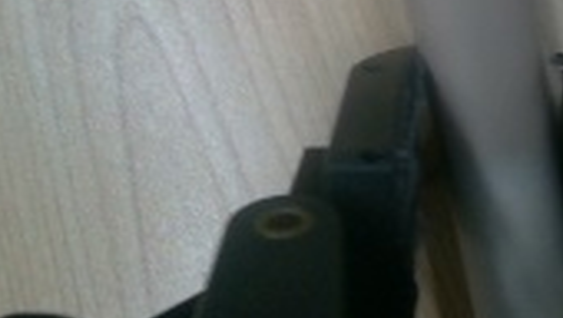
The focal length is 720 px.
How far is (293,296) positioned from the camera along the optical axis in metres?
0.064

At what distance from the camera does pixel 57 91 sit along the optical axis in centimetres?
12.6

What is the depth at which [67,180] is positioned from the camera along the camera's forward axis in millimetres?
124

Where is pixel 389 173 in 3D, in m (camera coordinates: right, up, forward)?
(0.011, -0.002, 0.073)

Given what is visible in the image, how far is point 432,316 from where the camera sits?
3.90 inches

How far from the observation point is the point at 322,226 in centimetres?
7.2

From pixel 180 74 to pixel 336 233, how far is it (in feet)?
0.192

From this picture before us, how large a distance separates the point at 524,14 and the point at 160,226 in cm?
6.6

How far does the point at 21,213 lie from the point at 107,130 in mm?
19

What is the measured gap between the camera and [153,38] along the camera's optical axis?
0.123 meters

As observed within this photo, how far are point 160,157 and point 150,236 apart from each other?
1.2 cm

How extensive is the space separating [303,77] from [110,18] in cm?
3.4

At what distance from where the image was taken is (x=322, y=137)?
0.377 feet

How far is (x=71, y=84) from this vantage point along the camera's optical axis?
12.5cm

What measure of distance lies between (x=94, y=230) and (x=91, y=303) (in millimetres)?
11

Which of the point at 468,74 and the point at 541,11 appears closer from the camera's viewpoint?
the point at 468,74

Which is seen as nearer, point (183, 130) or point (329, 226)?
point (329, 226)

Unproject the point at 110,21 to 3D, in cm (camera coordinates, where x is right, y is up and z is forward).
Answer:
(-2.8, 2.3, 12.4)

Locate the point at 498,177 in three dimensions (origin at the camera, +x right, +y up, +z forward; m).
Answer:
(0.027, -0.002, 0.087)

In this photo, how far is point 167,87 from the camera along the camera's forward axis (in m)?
0.122
